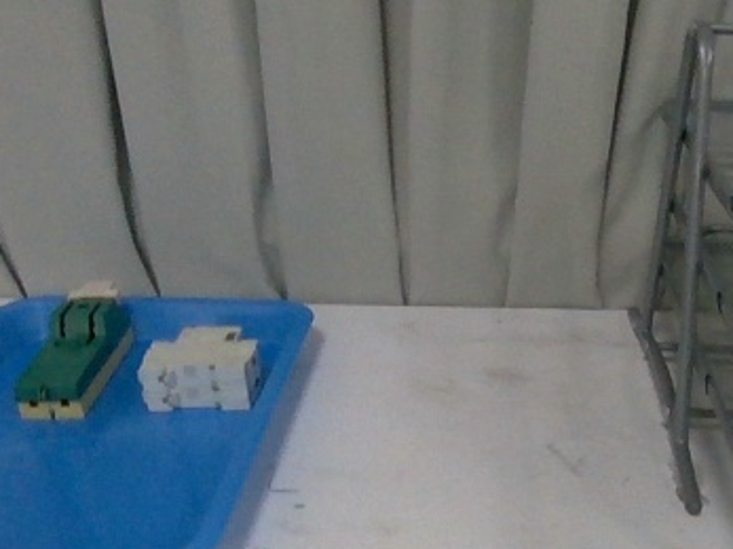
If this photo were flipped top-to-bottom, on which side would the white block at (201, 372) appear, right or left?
left
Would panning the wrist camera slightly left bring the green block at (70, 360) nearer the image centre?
yes
